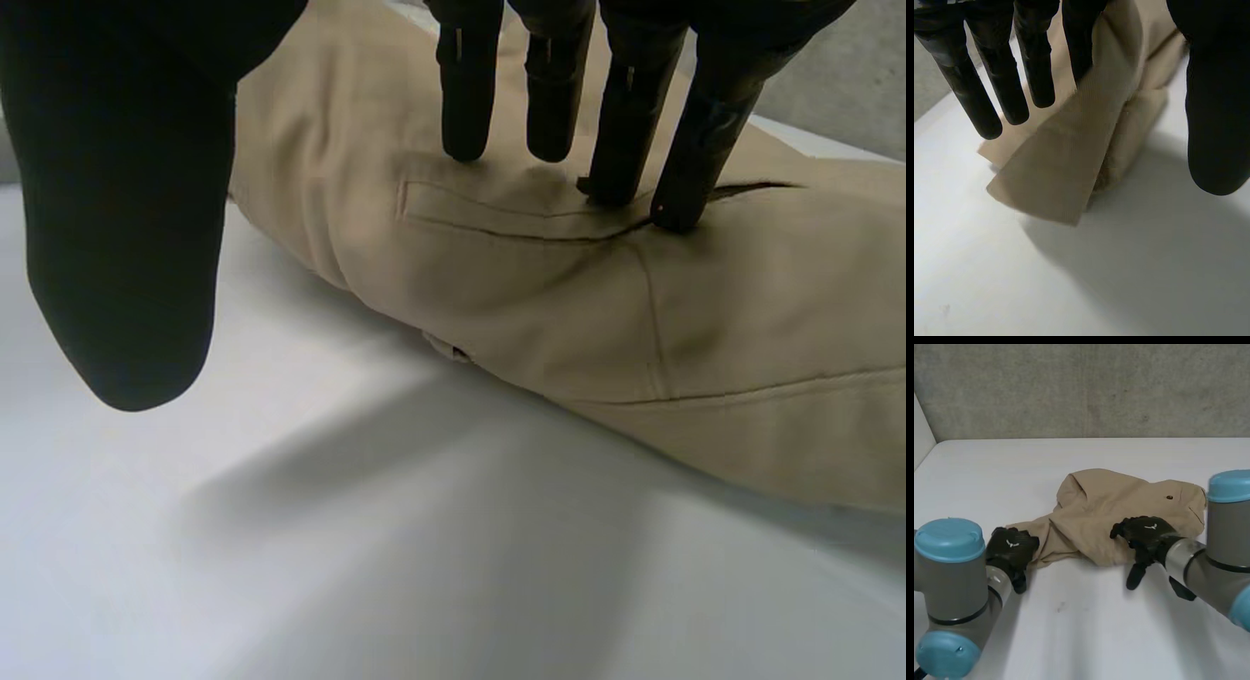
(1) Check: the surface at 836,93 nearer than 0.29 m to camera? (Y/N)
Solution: N
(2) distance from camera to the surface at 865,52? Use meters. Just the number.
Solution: 0.513
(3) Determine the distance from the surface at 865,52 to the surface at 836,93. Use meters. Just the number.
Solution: 0.037
